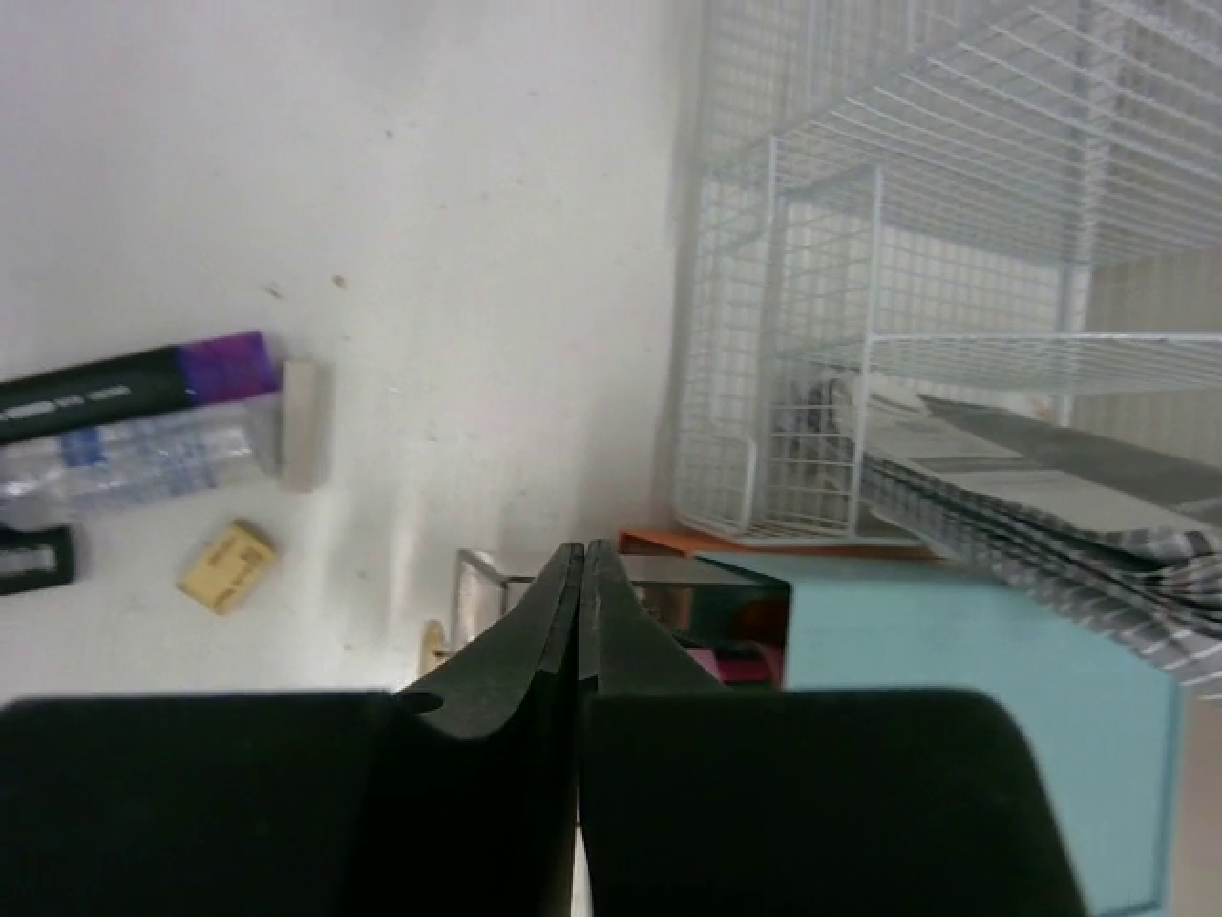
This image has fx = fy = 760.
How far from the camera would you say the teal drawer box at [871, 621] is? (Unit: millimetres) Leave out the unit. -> 265
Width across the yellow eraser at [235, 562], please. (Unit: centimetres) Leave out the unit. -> 2.2
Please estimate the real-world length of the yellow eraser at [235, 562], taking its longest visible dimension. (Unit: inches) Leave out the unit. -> 1.3
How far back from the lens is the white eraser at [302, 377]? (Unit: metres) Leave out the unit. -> 0.307
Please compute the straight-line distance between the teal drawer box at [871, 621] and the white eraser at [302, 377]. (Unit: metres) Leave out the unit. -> 0.240
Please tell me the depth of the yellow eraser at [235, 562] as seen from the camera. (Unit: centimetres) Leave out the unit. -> 30.3
